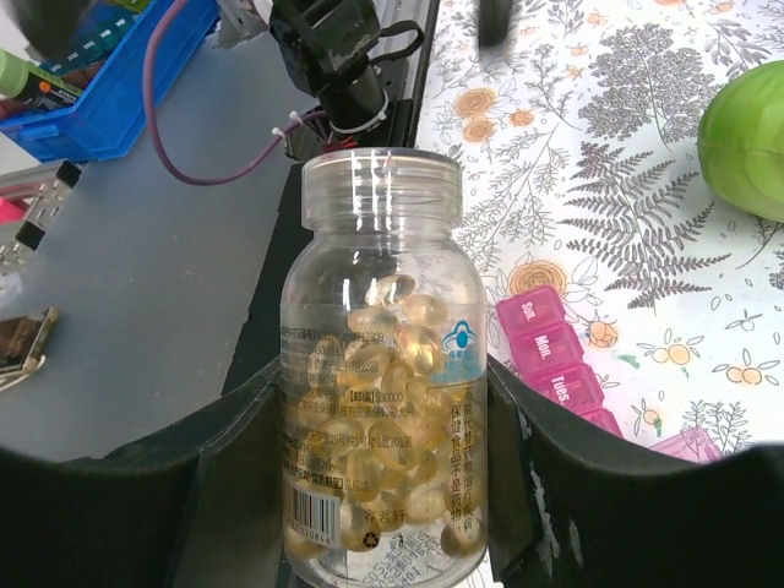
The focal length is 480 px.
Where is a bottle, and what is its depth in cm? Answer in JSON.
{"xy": [385, 339], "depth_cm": 9.6}
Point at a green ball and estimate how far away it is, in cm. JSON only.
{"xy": [741, 125], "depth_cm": 25.5}
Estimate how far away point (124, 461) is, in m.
0.067
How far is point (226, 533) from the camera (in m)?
0.079
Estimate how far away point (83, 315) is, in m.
0.512
